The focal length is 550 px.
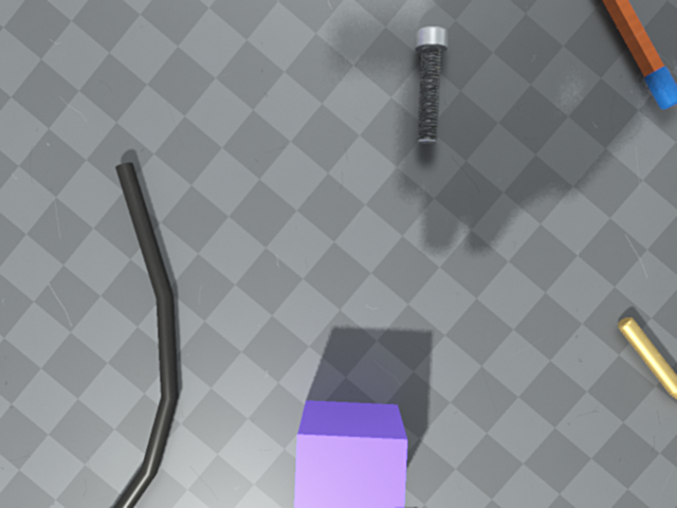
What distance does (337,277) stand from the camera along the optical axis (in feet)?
0.735

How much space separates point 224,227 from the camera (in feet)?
0.735

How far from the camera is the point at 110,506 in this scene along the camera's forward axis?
23.0 centimetres

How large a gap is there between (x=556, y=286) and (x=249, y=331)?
0.126 m

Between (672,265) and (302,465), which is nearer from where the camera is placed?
(302,465)

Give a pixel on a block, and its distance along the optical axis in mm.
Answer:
(350,456), 189 mm

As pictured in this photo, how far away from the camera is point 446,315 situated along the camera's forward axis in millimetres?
224

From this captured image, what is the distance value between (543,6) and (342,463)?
7.43 inches

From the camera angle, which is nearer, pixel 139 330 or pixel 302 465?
pixel 302 465

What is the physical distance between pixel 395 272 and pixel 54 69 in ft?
0.523

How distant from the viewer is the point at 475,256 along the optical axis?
0.223 m

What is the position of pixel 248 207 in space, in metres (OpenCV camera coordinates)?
(-0.037, -0.019, 0.223)

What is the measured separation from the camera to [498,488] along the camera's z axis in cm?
22.7

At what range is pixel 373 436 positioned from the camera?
19.0 centimetres

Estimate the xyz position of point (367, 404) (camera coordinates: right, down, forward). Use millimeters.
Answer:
(12, 61, 224)

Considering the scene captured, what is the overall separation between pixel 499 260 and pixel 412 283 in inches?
1.43

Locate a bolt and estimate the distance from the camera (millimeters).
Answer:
(430, 79), 211 millimeters

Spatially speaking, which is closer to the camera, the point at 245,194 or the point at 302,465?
the point at 302,465

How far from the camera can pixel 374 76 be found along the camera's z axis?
220mm
